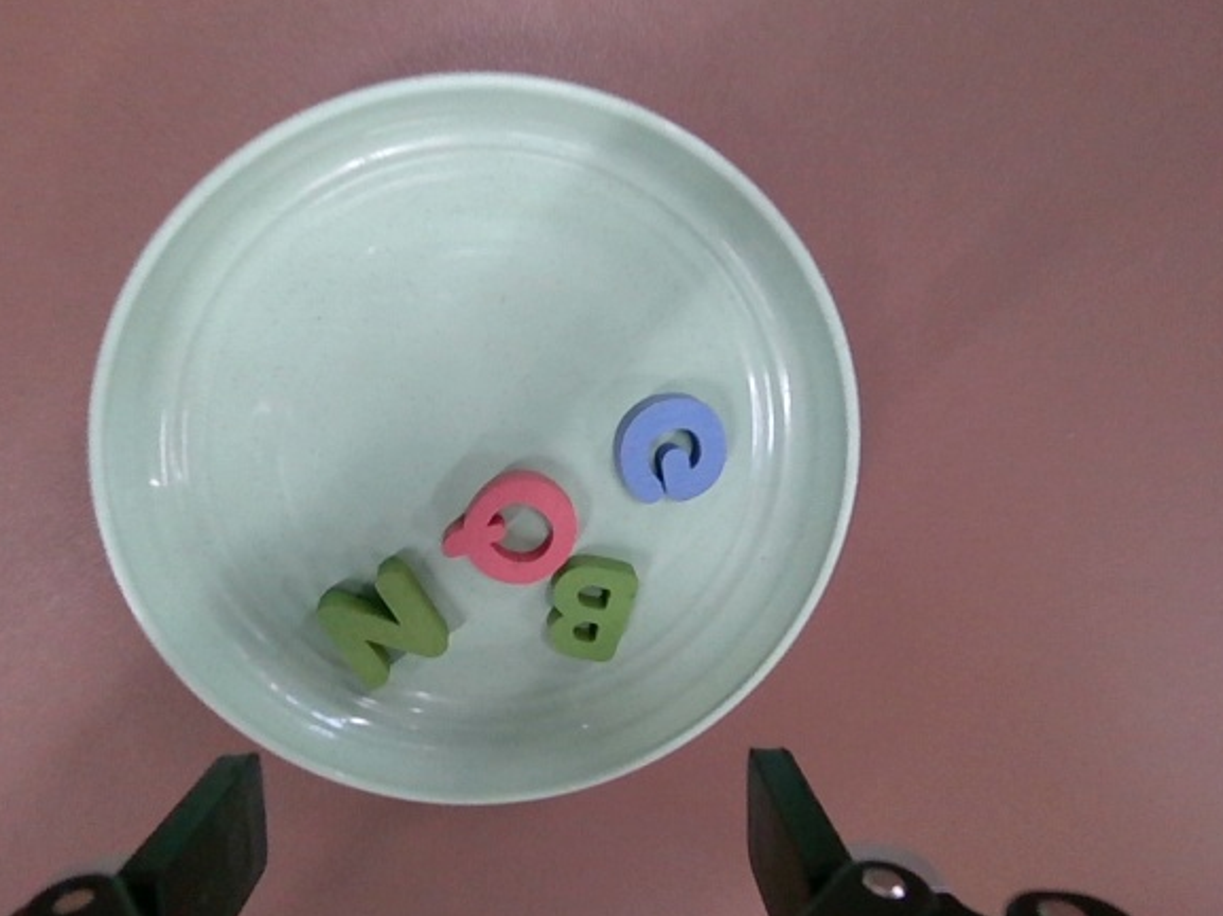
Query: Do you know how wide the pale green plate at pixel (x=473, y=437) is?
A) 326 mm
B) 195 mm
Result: B
